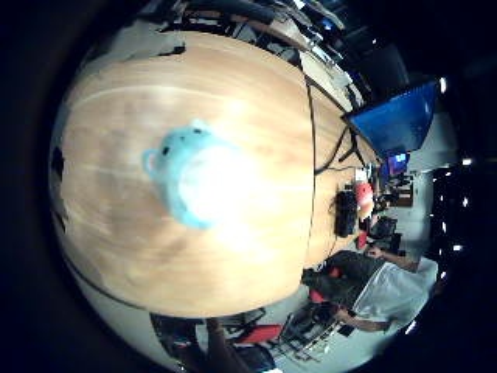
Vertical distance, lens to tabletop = 19.6 cm.
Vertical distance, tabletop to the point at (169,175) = 8.7 cm.
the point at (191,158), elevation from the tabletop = 8.7 cm.
